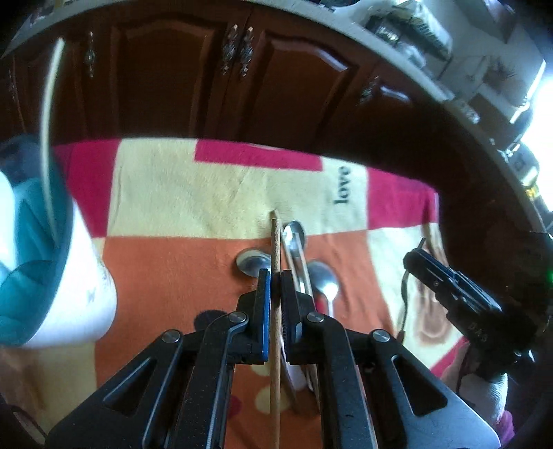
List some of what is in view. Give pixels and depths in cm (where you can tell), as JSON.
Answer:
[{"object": "matt wooden chopstick", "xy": [275, 270]}, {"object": "spoons", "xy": [327, 282], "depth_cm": 23.6}]

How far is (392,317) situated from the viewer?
0.24 m

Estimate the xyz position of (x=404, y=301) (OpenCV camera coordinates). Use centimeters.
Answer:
(19.6, 11.3, 26.2)

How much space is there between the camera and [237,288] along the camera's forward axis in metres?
0.21

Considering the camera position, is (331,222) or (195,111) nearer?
(331,222)

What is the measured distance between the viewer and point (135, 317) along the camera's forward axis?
0.15m

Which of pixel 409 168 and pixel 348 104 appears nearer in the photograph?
pixel 348 104

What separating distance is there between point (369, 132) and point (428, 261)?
28.40 inches

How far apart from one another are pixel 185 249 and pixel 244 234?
2.70 inches

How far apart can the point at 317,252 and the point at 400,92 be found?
2.309 ft

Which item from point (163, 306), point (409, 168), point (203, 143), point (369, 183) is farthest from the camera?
point (409, 168)

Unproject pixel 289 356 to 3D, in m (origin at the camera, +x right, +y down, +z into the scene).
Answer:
(0.006, 0.048, 0.068)

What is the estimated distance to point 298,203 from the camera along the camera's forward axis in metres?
0.27

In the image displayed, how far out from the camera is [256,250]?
0.766ft

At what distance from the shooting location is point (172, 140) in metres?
0.21

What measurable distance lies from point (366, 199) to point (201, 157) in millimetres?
241

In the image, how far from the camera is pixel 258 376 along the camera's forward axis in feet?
0.53

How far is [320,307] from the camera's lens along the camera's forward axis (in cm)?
21.8
